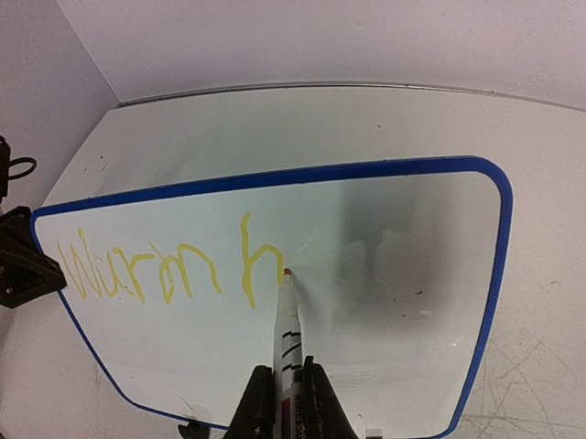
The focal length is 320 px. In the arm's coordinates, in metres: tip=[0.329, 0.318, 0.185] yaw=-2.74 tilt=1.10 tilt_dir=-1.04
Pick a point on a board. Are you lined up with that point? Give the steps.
Board: at (394, 246)
Where the gripper would land if lowered vertically: (340, 398)
Error right in the picture ≈ 0.041 m
Error up in the picture ≈ 0.054 m
Picture right, in the arm's axes = (cos(yaw), sin(yaw)) = (cos(-2.74), sin(-2.74)) = (-0.920, -0.391)
Picture up, in the arm's axes = (-sin(yaw), cos(yaw)) = (0.391, -0.920)
Move = error right * picture right + error up * picture up = 0.041 * (-0.920, -0.391) + 0.054 * (0.391, -0.920) = (-0.017, -0.066) m
New position = tip + move = (0.329, 0.318) + (-0.017, -0.066) = (0.312, 0.252) m
Length of the move = sqrt((-0.017)^2 + (-0.066)^2) = 0.068 m
Lined up (within 0.02 m)? 0.068 >= 0.02, so no
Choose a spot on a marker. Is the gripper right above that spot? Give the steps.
Marker: at (287, 354)
Where the gripper would land if lowered vertically: (340, 398)
Error right in the picture ≈ 0.000 m
Error up in the picture ≈ 0.007 m
Picture right, in the arm's axes = (cos(yaw), sin(yaw)) = (cos(-2.74), sin(-2.74)) = (-0.920, -0.391)
Picture up, in the arm's axes = (-sin(yaw), cos(yaw)) = (0.391, -0.920)
Move = error right * picture right + error up * picture up = 0.000 * (-0.920, -0.391) + 0.007 * (0.391, -0.920) = (0.003, -0.006) m
New position = tip + move = (0.329, 0.318) + (0.003, -0.006) = (0.332, 0.312) m
Length of the move = sqrt(0.003^2 + (-0.006)^2) = 0.007 m
Lined up (within 0.02 m)? 0.007 < 0.02, so yes
